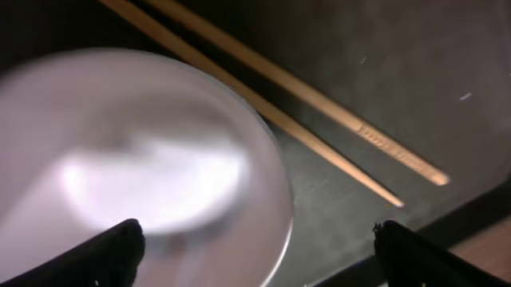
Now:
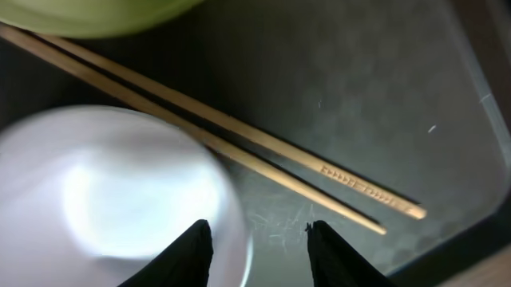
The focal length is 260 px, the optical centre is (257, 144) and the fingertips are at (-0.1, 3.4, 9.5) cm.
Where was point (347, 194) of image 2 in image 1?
[372, 158]
